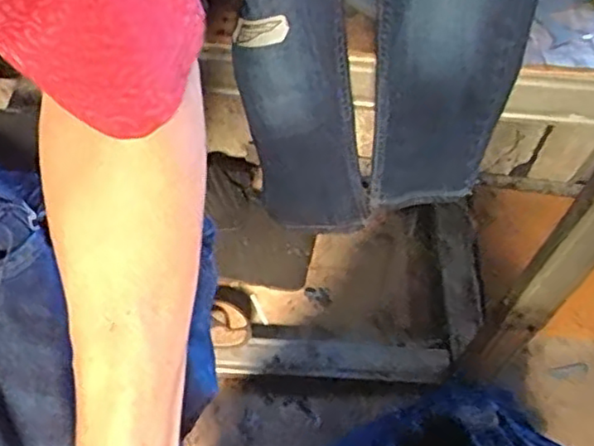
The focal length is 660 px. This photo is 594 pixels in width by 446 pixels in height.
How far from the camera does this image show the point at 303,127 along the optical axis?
646mm

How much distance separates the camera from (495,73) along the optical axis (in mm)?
629

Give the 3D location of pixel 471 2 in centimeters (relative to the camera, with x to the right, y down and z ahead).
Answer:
(14.8, -18.7, 56.3)

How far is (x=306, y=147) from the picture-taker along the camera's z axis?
0.66m

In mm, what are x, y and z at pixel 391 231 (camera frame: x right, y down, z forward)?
(197, 17, 1392)

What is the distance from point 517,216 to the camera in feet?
4.58

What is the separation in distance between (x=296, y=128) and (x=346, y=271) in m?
0.79

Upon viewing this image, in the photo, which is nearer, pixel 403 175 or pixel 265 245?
pixel 403 175

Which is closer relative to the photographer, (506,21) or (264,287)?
(506,21)

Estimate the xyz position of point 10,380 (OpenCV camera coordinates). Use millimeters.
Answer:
(-154, 85, 357)

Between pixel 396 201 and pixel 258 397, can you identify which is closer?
pixel 396 201

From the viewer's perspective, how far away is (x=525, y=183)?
1.54 metres

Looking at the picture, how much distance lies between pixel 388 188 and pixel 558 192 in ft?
3.15

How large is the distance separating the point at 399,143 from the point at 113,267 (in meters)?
0.42

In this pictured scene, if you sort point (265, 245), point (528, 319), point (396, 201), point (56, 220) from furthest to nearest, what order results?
point (265, 245) → point (528, 319) → point (396, 201) → point (56, 220)

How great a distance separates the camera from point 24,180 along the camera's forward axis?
407mm

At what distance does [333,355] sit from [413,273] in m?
0.23

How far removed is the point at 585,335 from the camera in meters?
1.38

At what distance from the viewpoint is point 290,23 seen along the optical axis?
56.6 centimetres

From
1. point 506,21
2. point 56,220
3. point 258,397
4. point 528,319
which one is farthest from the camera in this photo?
point 258,397

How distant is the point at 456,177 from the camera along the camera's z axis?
2.341 ft

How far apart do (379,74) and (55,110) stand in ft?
1.20

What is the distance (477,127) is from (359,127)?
11.8 centimetres
